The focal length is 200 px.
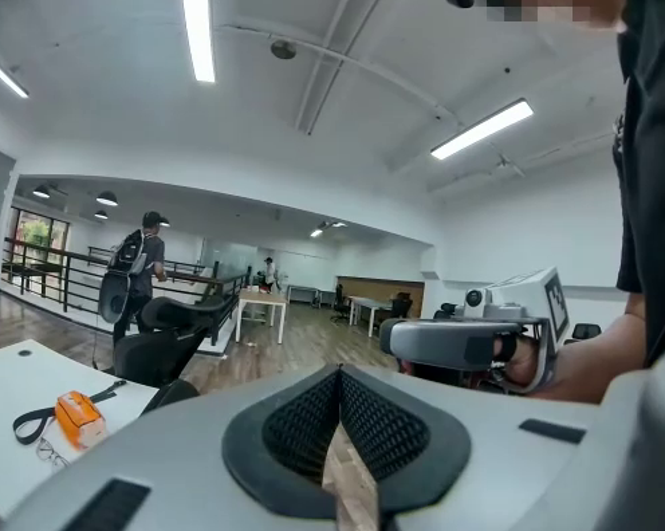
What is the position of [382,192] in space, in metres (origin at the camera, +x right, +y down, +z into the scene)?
(0.865, -1.267, 3.316)

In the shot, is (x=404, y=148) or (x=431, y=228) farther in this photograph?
(x=431, y=228)

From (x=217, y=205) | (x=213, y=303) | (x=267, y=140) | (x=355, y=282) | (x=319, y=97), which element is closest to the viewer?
(x=213, y=303)

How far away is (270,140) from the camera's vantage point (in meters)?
2.733

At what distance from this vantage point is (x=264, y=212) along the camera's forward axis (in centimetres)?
563.9

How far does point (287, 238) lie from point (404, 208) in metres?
3.576

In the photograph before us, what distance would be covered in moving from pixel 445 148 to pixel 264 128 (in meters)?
2.576

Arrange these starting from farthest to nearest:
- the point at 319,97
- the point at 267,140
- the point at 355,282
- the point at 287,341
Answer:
the point at 355,282
the point at 287,341
the point at 267,140
the point at 319,97

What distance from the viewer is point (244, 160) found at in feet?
8.562

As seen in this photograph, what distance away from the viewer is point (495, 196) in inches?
102.72

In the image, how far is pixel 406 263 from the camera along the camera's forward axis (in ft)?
15.034

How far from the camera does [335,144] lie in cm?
307.1

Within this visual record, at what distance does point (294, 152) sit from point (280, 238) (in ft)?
10.587

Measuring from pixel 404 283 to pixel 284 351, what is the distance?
3.069m

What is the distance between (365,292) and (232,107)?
5.441 meters

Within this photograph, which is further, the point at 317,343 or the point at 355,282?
the point at 355,282

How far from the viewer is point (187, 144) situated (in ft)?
7.635

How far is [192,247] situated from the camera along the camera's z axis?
554.4cm

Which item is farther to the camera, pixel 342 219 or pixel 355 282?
pixel 355 282

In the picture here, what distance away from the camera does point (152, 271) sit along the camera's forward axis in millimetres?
1534

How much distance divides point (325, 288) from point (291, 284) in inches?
41.96

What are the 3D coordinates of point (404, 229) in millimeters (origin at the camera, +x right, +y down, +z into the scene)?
(1261, -630, 3407)

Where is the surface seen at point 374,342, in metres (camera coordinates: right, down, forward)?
(0.891, 1.636, 4.060)
